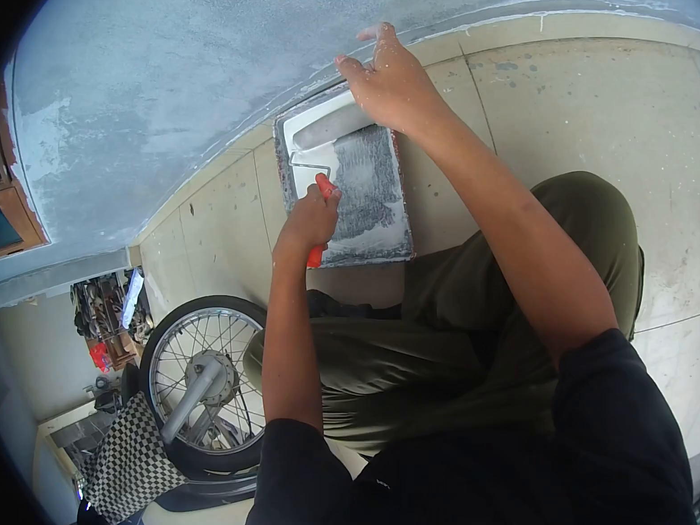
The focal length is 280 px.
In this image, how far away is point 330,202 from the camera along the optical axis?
1.402 ft

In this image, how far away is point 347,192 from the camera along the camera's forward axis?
0.549 m

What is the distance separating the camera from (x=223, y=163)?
30.56 inches

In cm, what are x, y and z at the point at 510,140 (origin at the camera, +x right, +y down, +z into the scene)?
(27.6, -21.6, 38.7)

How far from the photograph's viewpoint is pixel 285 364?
32.9cm

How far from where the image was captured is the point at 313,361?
13.97 inches

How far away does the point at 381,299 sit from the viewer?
0.593 m

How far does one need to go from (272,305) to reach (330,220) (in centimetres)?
14.6

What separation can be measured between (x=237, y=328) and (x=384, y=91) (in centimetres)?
77.4

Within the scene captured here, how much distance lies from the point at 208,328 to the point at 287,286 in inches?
22.68

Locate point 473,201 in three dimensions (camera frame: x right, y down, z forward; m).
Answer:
(0.100, -0.050, 0.204)

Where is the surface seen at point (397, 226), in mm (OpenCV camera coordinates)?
(87, -67, 496)

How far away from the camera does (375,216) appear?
0.520m

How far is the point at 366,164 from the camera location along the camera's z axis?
1.697 feet

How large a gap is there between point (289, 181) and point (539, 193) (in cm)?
50.4

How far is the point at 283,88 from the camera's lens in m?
0.460
